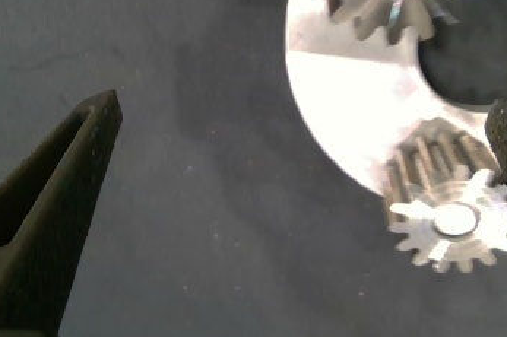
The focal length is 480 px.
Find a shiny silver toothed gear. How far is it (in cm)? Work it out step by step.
Pixel: (450, 210)
Edges: (414, 133), (473, 263)
Span in pixels = √((473 − 414)² + (263 − 133)²) = 143 px
Actual span ≈ 4.8 cm
Depth = focal length × actual span / span in pixels = 480 × 4.8 / 143 = 16.1 cm
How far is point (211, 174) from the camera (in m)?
0.196
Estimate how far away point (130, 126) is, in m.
0.191
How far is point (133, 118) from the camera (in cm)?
19.0
